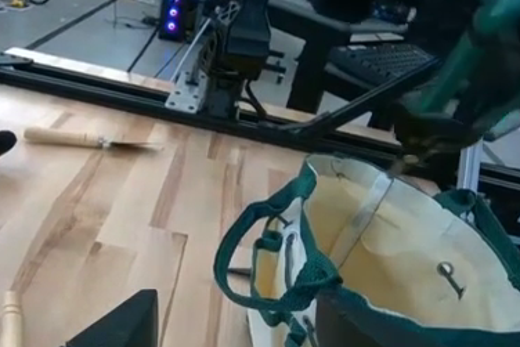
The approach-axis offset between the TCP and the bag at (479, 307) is 13.9 centimeters.
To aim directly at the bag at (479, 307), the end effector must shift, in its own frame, down.
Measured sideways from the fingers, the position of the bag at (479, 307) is 15.8 centimeters to the right.
